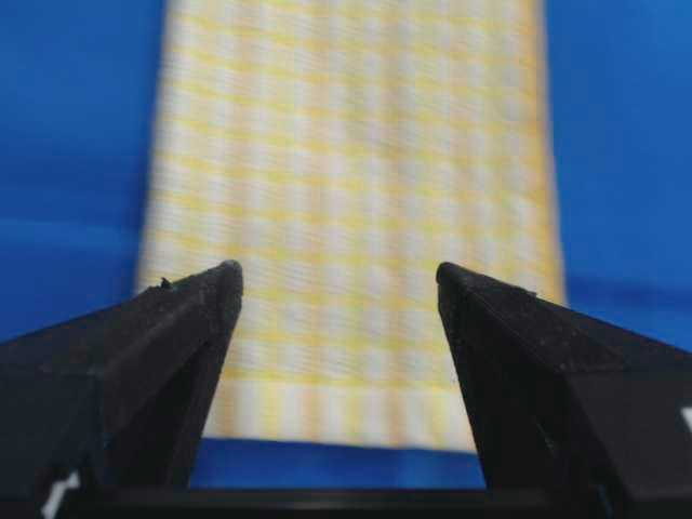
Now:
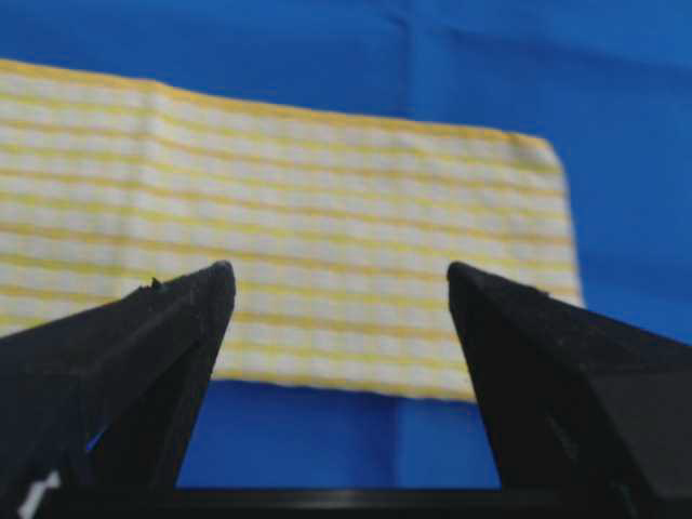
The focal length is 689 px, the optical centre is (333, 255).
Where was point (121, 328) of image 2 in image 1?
on the gripper
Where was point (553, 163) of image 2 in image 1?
out of view
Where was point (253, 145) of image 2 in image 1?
out of view
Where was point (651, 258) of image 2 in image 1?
out of view
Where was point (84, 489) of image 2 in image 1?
on the gripper
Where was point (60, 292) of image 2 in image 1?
out of view
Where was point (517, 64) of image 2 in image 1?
out of view
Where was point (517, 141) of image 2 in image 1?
out of view
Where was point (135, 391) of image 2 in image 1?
on the gripper
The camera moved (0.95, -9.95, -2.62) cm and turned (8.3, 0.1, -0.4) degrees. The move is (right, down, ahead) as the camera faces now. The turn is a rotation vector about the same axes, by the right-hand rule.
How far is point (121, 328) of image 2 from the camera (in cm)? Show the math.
Same point in image 1: it moves with the camera, so can't triangulate
Depth ≈ 11.2 cm
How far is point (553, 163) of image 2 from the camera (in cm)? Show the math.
Same point in image 1: out of view, so can't triangulate
Depth ≈ 35.0 cm
